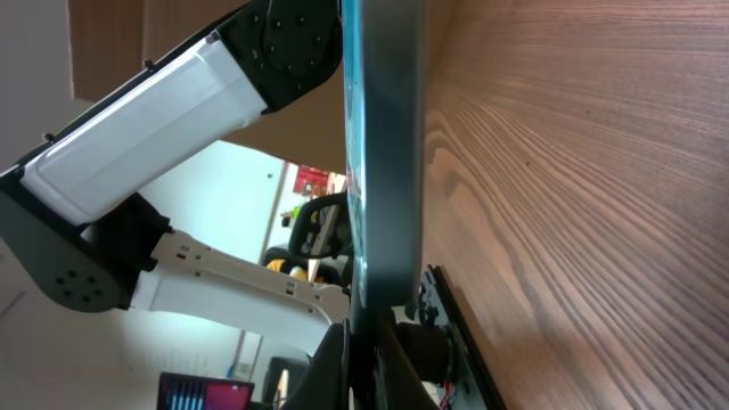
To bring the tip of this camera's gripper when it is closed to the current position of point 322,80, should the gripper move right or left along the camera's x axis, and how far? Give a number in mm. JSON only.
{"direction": "left", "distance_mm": 23}

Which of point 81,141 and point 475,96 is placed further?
point 475,96

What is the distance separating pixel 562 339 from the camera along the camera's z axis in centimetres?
31.4

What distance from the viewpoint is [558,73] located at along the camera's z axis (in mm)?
399

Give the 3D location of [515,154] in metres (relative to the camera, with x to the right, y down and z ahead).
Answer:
(0.184, -0.060, 0.439)

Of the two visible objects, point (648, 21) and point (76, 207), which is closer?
point (76, 207)

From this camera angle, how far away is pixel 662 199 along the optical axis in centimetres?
26.0

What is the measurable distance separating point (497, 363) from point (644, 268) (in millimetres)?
184

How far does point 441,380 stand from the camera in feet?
1.359

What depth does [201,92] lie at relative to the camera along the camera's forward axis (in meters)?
0.231

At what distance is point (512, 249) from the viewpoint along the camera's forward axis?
15.96 inches

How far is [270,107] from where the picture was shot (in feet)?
0.770

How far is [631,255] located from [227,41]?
0.315 metres

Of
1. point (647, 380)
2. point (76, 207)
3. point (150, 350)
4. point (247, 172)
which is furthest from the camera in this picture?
point (150, 350)

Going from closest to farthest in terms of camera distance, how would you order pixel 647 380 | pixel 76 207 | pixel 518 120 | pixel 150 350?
pixel 647 380 < pixel 76 207 < pixel 518 120 < pixel 150 350

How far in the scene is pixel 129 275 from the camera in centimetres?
30.6

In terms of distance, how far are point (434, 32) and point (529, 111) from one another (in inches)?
19.11

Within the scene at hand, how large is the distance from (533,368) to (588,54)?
1.012 ft

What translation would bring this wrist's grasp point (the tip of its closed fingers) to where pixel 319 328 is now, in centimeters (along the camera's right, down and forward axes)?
(-4.0, 8.5, 26.1)

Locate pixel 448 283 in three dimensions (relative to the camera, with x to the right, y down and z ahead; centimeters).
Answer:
(12.3, 11.1, 51.9)

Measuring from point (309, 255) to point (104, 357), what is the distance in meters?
2.119

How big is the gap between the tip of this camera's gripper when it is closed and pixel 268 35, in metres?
0.181

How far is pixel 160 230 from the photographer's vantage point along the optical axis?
0.338 metres

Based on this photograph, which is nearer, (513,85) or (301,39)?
(301,39)

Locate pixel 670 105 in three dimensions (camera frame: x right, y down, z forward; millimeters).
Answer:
(230, -73, 271)

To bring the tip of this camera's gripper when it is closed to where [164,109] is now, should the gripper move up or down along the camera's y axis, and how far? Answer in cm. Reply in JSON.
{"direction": "up", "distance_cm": 9.6}

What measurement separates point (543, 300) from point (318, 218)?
178.4 cm
